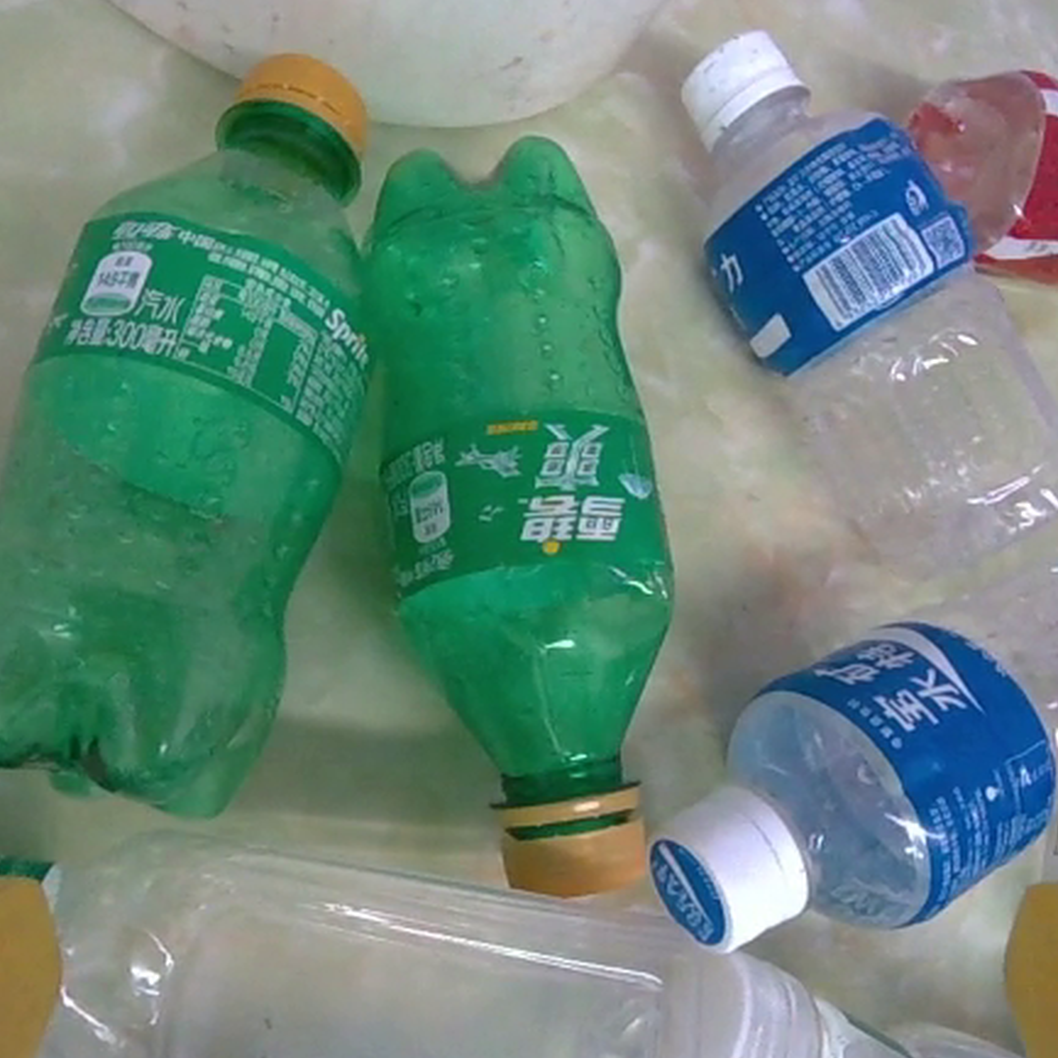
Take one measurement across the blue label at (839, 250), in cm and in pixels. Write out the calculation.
Actual size ≈ 4.6 cm
Opposite edges: (787, 168), (880, 315)
Apparent size = √((880 − 787)² + (315 − 168)²) = 174 px
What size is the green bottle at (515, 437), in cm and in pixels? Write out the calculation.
Actual size ≈ 15.0 cm
Opposite edges: (484, 183), (573, 896)
Apparent size = √((573 − 484)² + (896 − 183)²) = 719 px
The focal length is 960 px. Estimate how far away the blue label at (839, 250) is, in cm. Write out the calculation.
Distance from the camera = focal length × actual size ÷ apparent size = 960 × 4.6 ÷ 174 = 25.4 cm
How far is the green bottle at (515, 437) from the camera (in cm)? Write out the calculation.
Distance from the camera = focal length × actual size ÷ apparent size = 960 × 15.0 ÷ 719 = 20.0 cm
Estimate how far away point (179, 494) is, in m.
0.162
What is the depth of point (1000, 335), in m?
0.255
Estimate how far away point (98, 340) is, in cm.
16.3
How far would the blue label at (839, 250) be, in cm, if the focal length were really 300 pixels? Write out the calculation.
Distance from the camera = focal length × actual size ÷ apparent size = 300 × 4.6 ÷ 174 = 7.9 cm
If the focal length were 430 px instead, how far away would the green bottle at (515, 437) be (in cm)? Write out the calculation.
Distance from the camera = focal length × actual size ÷ apparent size = 430 × 15.0 ÷ 719 = 9.0 cm
